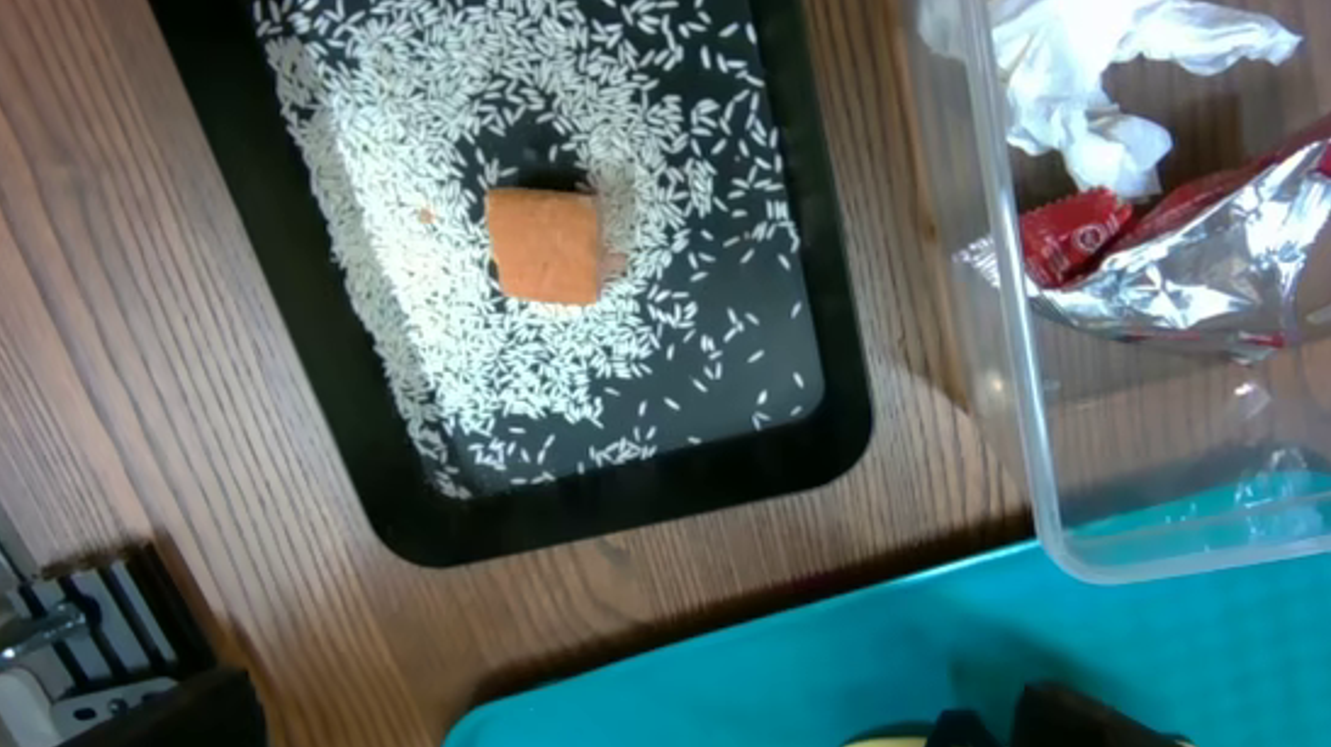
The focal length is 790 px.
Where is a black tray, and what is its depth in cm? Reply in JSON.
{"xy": [806, 453], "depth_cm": 30.0}
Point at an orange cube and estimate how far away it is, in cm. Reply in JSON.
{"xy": [543, 244], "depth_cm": 26.7}
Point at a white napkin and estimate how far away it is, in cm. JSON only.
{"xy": [1091, 71], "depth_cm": 22.4}
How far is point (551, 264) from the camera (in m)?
0.270
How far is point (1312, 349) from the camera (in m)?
0.294
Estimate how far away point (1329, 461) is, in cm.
30.9
